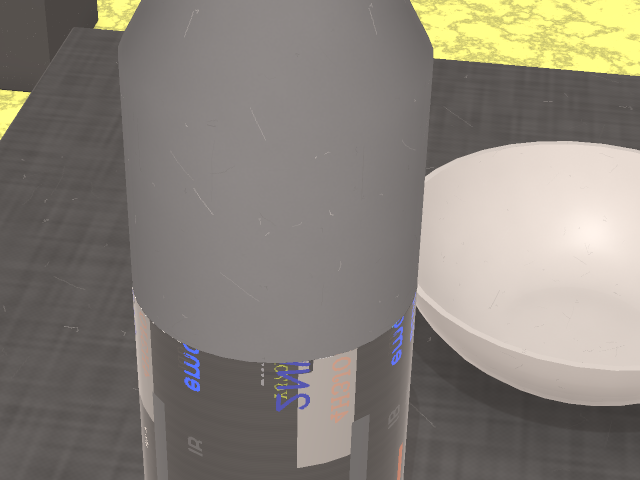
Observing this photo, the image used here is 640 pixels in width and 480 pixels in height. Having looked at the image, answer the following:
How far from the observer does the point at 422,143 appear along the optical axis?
409mm

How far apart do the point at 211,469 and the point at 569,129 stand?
45.2 cm

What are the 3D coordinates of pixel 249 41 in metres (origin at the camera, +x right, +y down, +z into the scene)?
(-0.018, -0.050, 0.371)

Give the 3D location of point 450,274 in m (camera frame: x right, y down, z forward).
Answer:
(0.061, 0.016, 0.689)

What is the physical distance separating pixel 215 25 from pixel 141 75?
0.090ft

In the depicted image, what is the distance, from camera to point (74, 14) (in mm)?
2308

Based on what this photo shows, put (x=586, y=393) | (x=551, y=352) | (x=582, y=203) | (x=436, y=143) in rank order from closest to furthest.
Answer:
(x=586, y=393) < (x=551, y=352) < (x=582, y=203) < (x=436, y=143)

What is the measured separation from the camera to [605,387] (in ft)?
1.920

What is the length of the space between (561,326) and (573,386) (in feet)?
0.309

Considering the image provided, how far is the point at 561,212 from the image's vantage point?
72.3 centimetres

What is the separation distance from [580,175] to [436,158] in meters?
0.110

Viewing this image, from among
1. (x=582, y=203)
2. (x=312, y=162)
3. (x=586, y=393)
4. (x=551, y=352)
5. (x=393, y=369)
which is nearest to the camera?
(x=312, y=162)

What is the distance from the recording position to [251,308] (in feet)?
1.332

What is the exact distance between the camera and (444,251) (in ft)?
2.274

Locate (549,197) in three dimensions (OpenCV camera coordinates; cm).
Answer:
(11.3, -2.1, 72.3)

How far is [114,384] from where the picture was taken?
2.118 feet

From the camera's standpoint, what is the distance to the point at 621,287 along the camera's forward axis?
2.311ft

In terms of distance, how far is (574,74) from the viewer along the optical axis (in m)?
0.895

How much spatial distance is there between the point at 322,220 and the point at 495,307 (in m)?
0.312

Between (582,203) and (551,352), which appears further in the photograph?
(582,203)

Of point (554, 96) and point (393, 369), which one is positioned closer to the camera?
point (393, 369)

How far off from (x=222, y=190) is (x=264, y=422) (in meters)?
0.080

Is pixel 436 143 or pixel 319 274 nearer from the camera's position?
pixel 319 274
